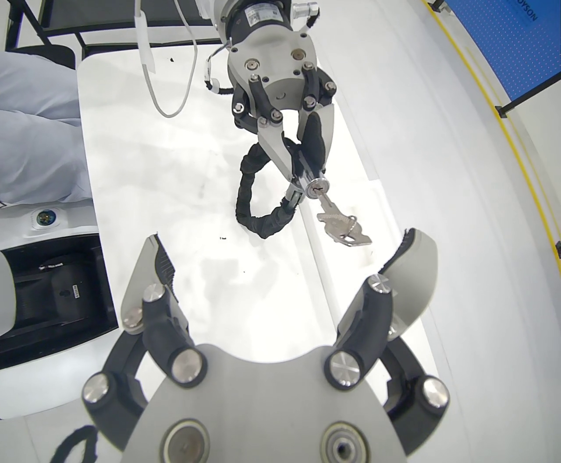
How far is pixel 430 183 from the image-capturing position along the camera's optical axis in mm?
1409

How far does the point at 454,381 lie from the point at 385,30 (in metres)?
2.731

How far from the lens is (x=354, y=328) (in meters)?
0.069

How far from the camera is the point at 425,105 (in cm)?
157.7

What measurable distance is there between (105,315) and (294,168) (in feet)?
2.597

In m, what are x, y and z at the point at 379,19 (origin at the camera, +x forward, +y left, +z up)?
(1.723, -0.990, 1.850)

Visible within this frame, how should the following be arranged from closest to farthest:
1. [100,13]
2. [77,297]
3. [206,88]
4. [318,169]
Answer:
1. [318,169]
2. [206,88]
3. [77,297]
4. [100,13]

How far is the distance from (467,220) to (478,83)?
1.567 metres

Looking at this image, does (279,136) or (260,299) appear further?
(260,299)

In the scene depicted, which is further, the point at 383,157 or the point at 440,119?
the point at 440,119

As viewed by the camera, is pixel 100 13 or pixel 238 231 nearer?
pixel 238 231

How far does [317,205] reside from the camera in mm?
440

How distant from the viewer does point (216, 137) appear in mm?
458

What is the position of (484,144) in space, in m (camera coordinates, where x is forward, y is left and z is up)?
(1.667, -1.894, 0.689)

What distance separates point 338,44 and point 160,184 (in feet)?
6.009

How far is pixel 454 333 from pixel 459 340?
0.061 m

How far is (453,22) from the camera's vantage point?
204.6cm

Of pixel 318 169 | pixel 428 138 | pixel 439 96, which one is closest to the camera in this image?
pixel 318 169

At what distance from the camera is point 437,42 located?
188.2 cm

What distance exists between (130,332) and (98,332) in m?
0.693

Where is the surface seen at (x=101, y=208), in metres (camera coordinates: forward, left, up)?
(0.373, 0.313, 0.026)

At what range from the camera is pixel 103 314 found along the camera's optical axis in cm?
63.4

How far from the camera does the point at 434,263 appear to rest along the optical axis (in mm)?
80
